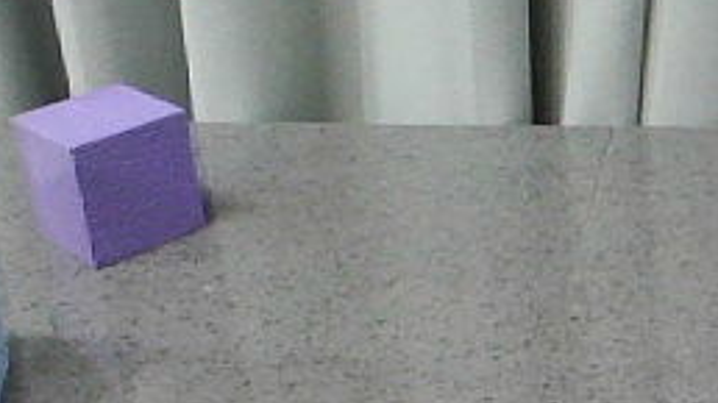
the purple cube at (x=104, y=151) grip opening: 76 mm
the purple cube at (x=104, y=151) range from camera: 603 mm
